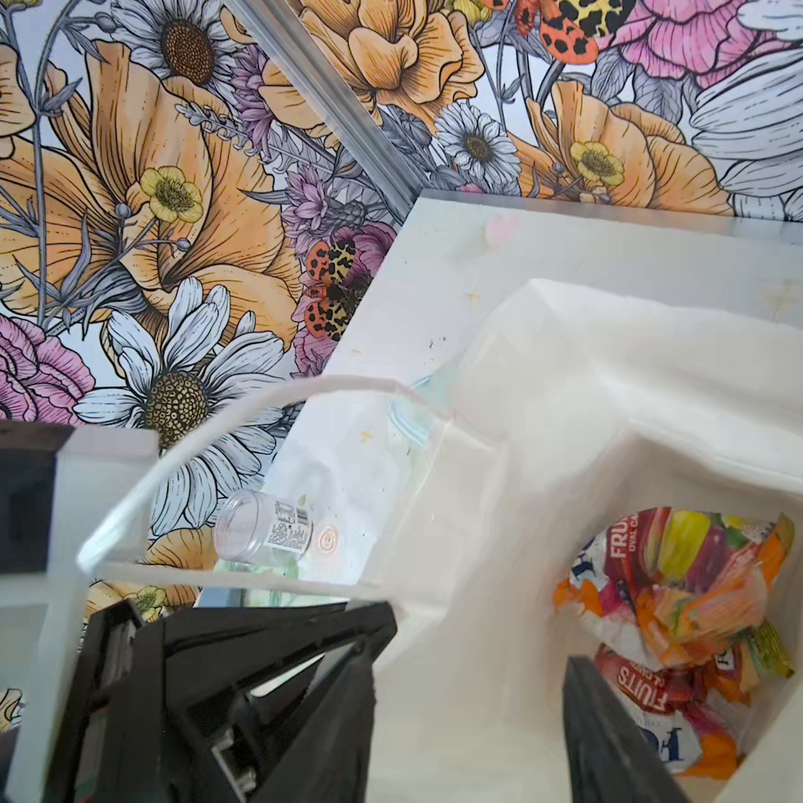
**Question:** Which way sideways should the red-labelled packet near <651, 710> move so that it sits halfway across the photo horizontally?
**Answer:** Left.

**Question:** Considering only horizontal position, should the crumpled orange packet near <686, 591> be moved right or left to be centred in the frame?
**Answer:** Left.

